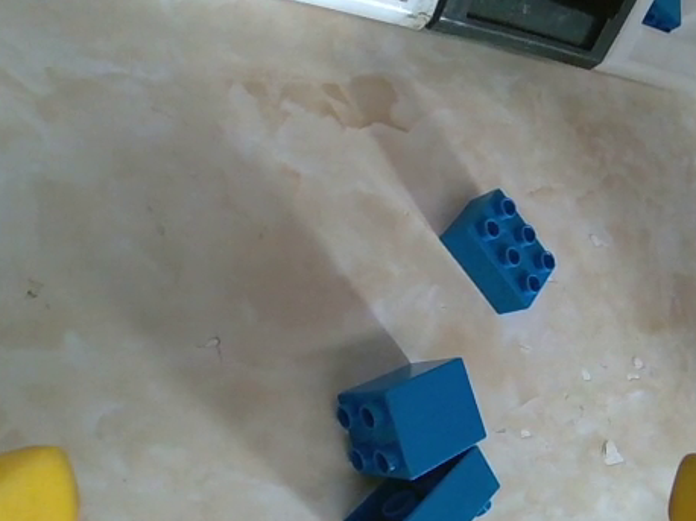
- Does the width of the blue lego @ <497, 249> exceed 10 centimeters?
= No
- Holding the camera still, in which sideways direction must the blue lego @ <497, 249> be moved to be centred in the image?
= left
